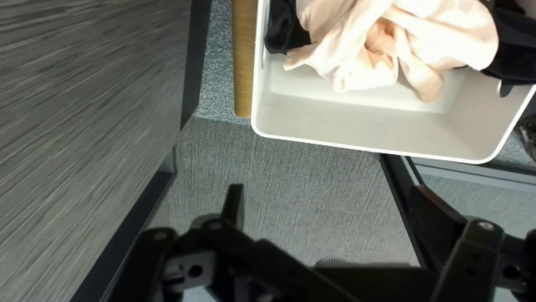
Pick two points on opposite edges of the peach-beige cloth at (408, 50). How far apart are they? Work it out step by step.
Actual size ≈ 28.0 cm
Endpoints: (289, 50), (496, 50)
Size in pixels = 496 − 289 = 207 px
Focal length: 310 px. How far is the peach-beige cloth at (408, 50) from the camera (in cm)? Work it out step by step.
Depth = focal length × actual size / size in pixels = 310 × 28.0 / 207 = 41.9 cm
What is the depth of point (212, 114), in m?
1.38
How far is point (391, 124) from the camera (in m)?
0.58
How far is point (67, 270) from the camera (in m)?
0.57
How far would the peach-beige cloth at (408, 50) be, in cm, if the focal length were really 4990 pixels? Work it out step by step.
Depth = focal length × actual size / size in pixels = 4990 × 28.0 / 207 = 675.0 cm
